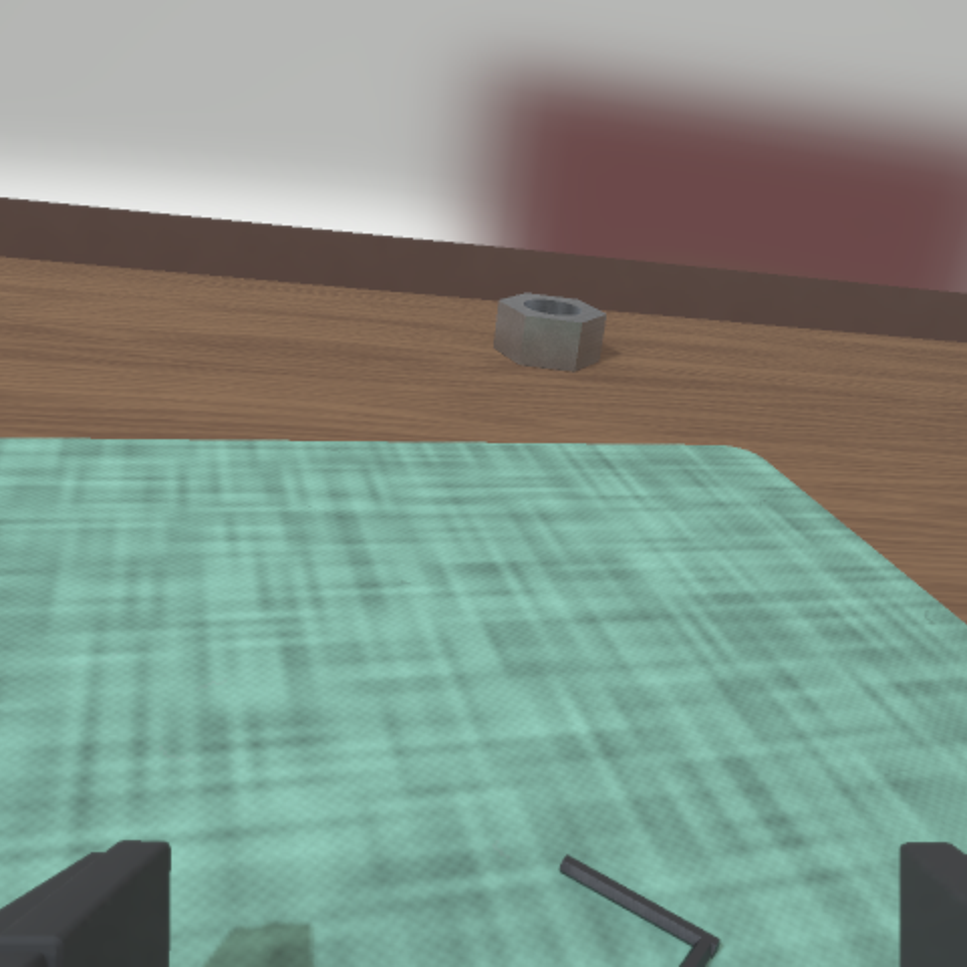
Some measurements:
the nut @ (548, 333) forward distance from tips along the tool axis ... 0.291 metres
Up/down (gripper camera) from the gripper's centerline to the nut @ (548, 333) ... up
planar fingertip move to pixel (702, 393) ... 0.066 metres right, 0.100 metres up
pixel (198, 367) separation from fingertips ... 0.290 metres
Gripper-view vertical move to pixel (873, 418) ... up
